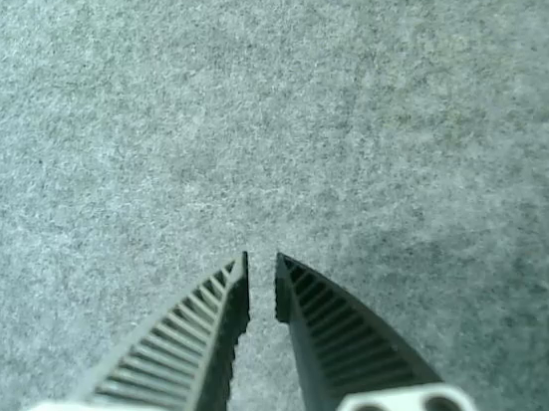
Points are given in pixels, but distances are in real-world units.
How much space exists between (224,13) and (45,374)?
17.5 cm

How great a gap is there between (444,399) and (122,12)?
22.2cm

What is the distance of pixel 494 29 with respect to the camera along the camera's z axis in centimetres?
16.3

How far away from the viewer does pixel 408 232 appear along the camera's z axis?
0.158 metres

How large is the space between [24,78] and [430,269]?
0.722 feet

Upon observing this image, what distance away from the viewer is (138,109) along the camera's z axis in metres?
0.208

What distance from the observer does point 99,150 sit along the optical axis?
21.0 centimetres

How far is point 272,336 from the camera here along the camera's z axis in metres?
0.166

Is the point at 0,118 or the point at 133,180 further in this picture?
the point at 0,118

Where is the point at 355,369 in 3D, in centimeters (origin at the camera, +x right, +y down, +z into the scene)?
(1.6, 3.2, 8.9)

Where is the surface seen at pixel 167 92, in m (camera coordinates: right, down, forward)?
(-0.048, -0.052, 0.205)

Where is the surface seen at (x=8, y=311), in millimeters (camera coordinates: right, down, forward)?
(-120, 48, 207)

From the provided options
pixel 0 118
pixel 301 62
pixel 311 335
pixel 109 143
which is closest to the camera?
pixel 311 335

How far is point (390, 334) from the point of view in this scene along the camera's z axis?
0.096 meters

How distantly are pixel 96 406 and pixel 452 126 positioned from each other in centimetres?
14.1

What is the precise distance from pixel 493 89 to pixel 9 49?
24.2 cm

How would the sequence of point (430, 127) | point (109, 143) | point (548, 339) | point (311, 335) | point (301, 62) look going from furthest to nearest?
point (109, 143) > point (301, 62) > point (430, 127) > point (548, 339) > point (311, 335)

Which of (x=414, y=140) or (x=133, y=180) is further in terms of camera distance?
(x=133, y=180)

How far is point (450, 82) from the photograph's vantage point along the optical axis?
16.5 centimetres

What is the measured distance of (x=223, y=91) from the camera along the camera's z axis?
0.641ft

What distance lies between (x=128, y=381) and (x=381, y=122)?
12.8cm

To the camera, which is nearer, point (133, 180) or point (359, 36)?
point (359, 36)

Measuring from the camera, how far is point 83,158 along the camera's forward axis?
212 millimetres
